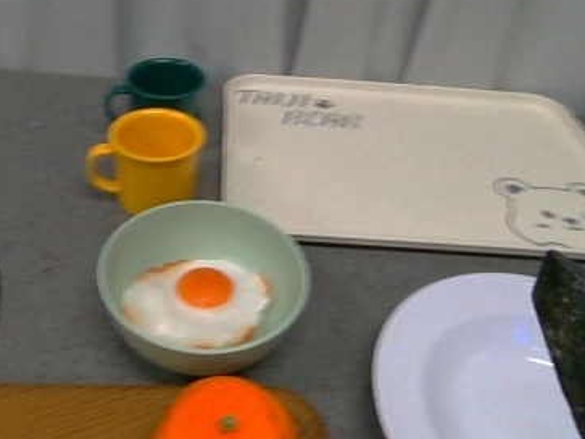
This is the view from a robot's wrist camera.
jaw tip to the green bowl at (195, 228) distance: 36.7cm
measured depth of the plate at (479, 426): 38.3cm
lateral and vertical fingertip move to the plate at (479, 426): right by 15.7cm, down by 26.6cm
